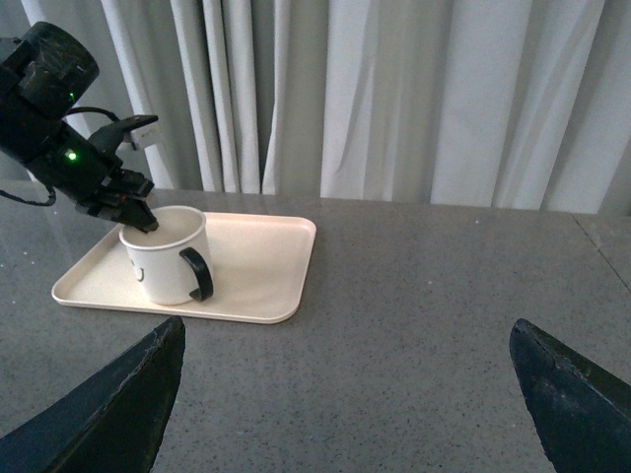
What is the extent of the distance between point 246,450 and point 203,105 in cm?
52.2

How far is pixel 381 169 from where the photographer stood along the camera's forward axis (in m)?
0.650

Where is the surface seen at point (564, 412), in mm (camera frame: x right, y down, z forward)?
(51, 35, 80)

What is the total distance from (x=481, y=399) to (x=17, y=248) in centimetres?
63.7

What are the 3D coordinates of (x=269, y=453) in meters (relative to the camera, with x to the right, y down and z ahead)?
(-0.037, 0.169, 0.309)

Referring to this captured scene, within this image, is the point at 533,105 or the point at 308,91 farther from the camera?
the point at 308,91

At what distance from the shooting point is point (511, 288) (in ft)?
1.576

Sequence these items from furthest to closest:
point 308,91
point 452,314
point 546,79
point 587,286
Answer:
point 308,91, point 546,79, point 587,286, point 452,314

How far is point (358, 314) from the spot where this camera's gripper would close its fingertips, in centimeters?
35.1

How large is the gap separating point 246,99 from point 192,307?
0.342m

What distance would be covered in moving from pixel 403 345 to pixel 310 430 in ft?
0.438

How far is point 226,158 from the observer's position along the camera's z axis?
2.230 feet

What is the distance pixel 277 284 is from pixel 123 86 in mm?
457

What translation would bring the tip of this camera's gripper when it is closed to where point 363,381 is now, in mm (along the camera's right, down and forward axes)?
(37, 109, 266)

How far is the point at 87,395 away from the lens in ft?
0.228

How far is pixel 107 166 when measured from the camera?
0.383 m

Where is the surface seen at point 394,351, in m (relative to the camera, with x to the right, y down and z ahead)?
(0.080, 0.112, 0.397)

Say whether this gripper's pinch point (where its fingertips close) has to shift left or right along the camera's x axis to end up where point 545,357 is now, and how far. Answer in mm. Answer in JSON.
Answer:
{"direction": "right", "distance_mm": 42}

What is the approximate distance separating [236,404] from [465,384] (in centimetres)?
21.1

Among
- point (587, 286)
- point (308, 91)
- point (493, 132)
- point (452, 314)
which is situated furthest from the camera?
point (308, 91)

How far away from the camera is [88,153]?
36.6cm

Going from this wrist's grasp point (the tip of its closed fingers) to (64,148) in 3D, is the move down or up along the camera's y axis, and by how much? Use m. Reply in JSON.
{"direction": "up", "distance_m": 0.106}

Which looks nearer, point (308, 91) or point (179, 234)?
point (179, 234)

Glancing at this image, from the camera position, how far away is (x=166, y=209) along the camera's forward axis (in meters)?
0.485

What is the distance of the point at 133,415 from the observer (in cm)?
7.5

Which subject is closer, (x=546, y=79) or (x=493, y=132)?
(x=546, y=79)

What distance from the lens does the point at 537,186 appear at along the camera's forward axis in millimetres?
607
